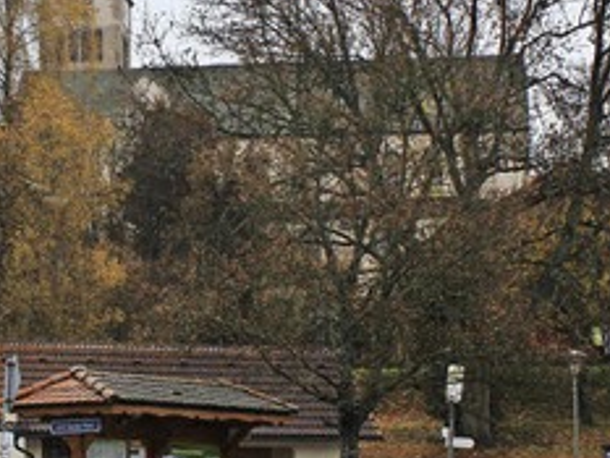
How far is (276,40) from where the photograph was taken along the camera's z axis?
150ft

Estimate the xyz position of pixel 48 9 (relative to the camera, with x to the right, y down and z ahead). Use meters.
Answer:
(-8.08, -6.94, 53.42)

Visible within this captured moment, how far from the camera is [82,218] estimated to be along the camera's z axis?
1875 inches

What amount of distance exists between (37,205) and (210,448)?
24.7 meters

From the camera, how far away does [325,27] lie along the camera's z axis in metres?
45.9

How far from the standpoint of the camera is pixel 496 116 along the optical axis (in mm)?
43260

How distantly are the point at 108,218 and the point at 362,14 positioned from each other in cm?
1547

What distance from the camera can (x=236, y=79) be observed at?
47.0 metres

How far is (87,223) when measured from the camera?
48.0 m

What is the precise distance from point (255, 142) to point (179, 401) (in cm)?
2485

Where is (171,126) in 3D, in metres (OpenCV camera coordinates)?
(-4.66, -3.57, 59.54)

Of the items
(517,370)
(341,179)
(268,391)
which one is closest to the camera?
(341,179)

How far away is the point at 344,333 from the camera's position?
2528 cm

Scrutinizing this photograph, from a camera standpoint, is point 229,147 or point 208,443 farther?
point 229,147

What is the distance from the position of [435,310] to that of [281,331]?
272 cm

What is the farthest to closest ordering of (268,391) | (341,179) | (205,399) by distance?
1. (268,391)
2. (341,179)
3. (205,399)

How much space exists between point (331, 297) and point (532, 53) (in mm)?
22146

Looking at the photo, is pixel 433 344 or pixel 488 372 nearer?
pixel 433 344

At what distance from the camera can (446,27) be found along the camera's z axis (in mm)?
47237

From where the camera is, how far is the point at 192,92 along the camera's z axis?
50.0m

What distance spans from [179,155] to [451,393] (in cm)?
3796

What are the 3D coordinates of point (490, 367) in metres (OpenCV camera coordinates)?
(4.45, 3.34, 41.48)

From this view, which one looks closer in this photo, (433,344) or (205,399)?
(205,399)
